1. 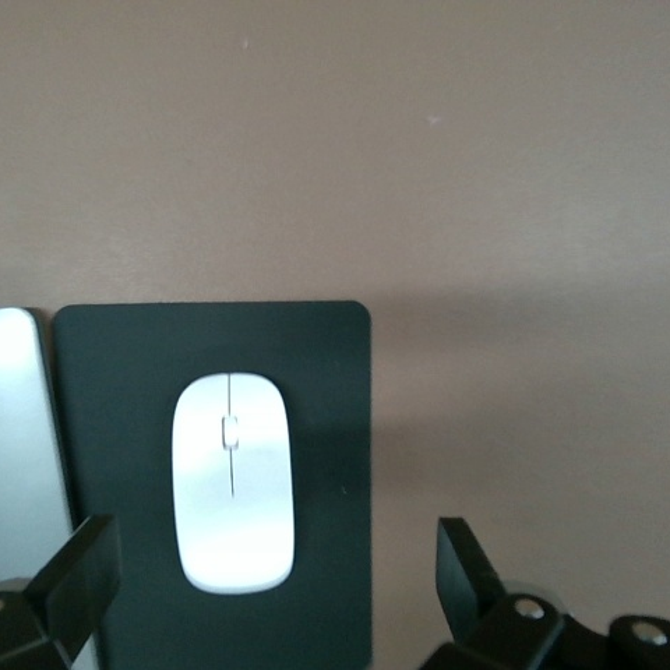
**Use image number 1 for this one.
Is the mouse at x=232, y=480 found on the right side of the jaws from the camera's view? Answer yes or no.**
no

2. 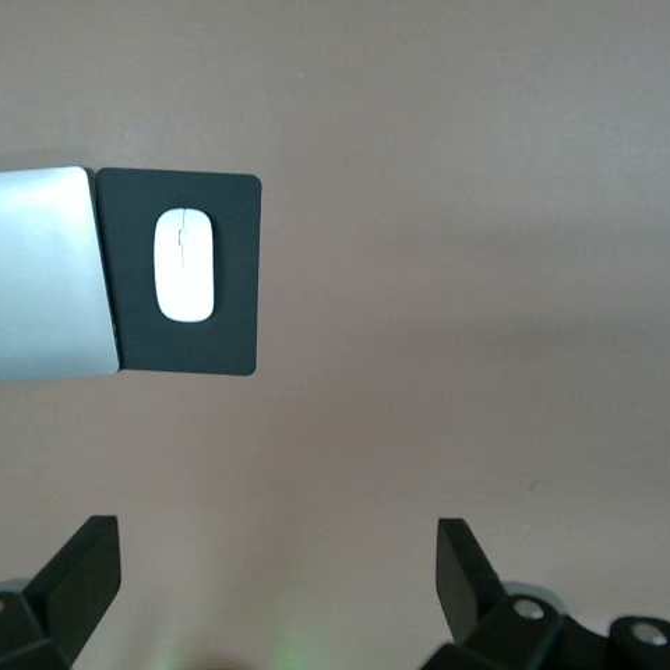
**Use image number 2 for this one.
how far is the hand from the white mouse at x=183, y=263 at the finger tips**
0.420 m

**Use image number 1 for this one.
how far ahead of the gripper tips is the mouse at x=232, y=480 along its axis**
0.111 m

